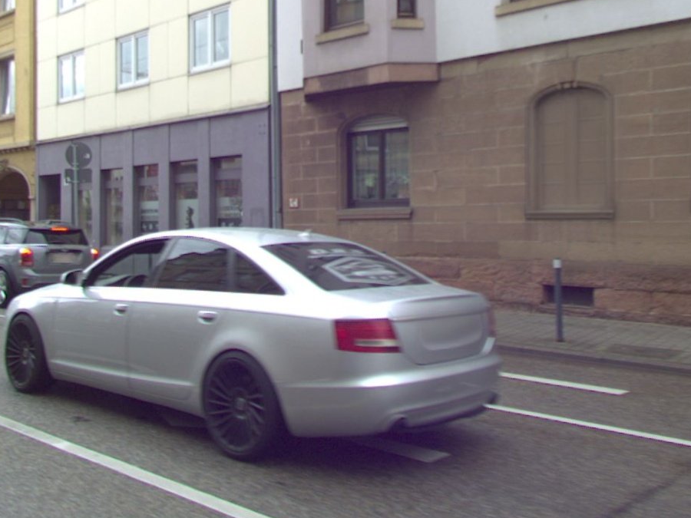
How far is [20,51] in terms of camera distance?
23243 mm

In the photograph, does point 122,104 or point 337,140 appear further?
point 122,104

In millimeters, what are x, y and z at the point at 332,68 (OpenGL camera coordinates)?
(-250, 3374, -13771)

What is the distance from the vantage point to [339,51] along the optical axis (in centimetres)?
1363

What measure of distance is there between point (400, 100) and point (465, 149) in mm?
1646

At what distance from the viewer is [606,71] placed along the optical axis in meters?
11.2

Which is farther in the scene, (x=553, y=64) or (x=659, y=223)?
(x=553, y=64)

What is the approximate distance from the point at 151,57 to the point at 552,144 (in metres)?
10.6

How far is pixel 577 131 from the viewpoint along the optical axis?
12.2 metres

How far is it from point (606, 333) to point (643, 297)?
0.75 meters

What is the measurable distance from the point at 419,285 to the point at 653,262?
7171 mm

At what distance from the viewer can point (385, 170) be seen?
14.3 metres

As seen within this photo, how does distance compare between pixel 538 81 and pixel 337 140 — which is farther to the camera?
pixel 337 140

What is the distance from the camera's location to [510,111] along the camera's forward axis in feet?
40.1

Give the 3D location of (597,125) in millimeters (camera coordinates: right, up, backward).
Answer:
(3960, 2051, -12037)

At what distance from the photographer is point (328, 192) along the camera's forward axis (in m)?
14.9

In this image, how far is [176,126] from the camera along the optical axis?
1785 cm

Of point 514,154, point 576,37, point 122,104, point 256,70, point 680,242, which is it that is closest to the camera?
point 680,242

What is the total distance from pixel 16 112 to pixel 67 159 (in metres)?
3.64

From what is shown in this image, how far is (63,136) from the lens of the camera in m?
21.7

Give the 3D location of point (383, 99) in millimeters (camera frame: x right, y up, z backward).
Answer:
(690, 2853, -13925)

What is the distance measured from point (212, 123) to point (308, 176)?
3.22 m

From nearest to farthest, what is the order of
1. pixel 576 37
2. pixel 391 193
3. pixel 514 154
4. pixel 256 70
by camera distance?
pixel 576 37 → pixel 514 154 → pixel 391 193 → pixel 256 70
